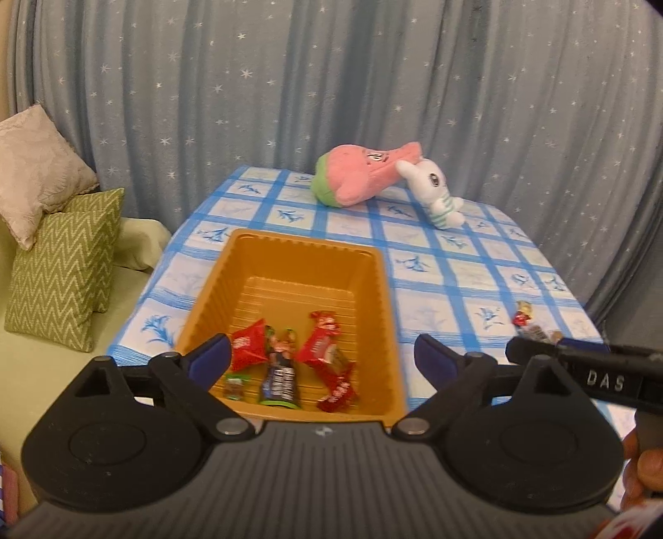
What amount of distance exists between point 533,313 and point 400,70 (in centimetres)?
64.0

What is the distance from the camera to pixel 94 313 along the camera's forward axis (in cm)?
71.7

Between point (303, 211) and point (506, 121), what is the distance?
70.4 cm

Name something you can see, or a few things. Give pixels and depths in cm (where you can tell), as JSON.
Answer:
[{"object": "beige cushion", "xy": [37, 170]}, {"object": "orange plastic tray", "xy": [373, 299], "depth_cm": 38.3}, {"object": "pink plush", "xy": [365, 178], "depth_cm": 61.3}, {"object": "white bunny plush", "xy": [435, 193], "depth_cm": 60.6}, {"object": "dark bar", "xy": [280, 384], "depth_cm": 29.7}, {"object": "green zigzag cushion", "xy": [62, 274], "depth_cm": 59.4}]

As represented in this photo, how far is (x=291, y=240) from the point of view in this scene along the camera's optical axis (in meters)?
0.433

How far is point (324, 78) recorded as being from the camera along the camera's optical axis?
734mm

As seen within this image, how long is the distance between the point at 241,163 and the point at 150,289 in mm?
595

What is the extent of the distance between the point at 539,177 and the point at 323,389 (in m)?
0.984

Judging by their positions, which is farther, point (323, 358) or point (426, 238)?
point (426, 238)

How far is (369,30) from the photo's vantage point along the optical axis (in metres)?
0.682

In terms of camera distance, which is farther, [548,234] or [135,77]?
[548,234]

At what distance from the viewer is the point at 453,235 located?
653mm

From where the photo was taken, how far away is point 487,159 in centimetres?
84.7

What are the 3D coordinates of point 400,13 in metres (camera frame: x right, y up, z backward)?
(0.203, 0.655, -0.598)

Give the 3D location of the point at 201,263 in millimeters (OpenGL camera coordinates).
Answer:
(-190, -2, -458)

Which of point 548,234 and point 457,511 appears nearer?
point 457,511

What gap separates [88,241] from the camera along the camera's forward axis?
0.639m

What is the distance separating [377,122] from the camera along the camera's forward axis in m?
0.799
